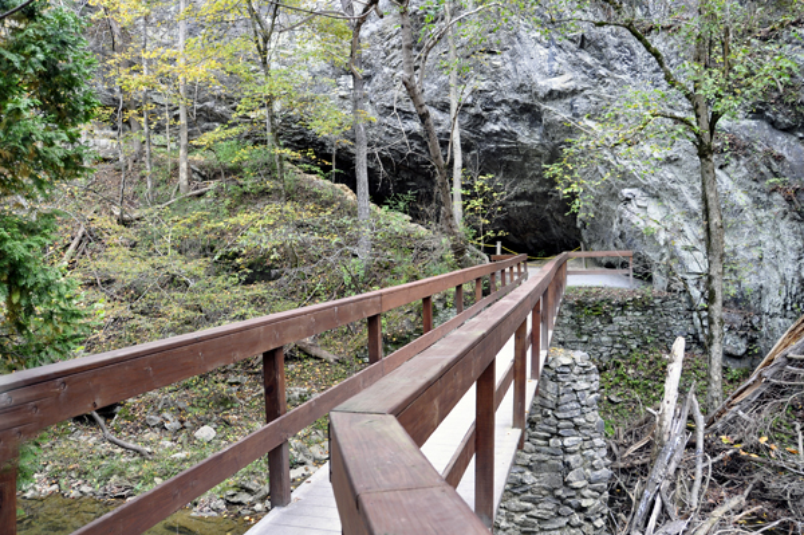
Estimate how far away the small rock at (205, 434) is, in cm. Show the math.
Endpoints: (193, 433), (216, 433)
Actual span ≈ 33.6 cm
Span in the image = 216 − 193 = 23 px
Focal length ≈ 480 px
Distance = focal length × actual span / span in the image = 480 × 33.6 / 23 = 701.2 cm
